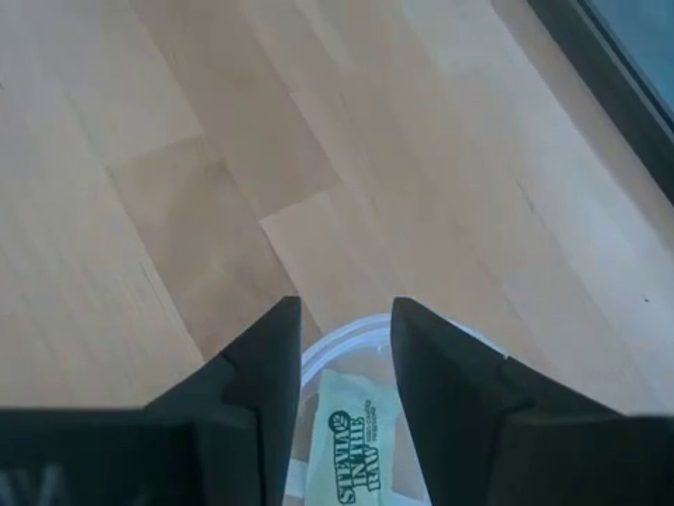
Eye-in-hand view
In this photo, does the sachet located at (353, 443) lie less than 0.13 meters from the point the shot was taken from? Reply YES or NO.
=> NO.
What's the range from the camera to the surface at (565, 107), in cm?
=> 28.7
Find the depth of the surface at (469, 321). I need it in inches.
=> 8.4
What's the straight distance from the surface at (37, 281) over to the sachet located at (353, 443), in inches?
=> 5.3
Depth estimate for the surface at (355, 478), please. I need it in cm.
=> 17.8
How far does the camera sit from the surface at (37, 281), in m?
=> 0.158
